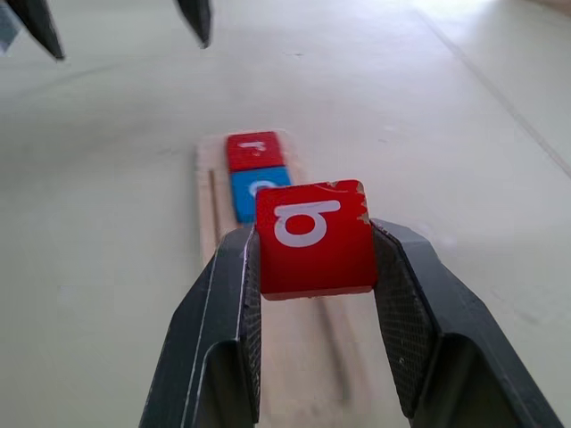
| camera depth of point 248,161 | 0.208 metres. |
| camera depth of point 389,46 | 0.302 metres. |
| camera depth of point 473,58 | 0.284 metres. |
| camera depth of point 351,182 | 0.103 metres. |
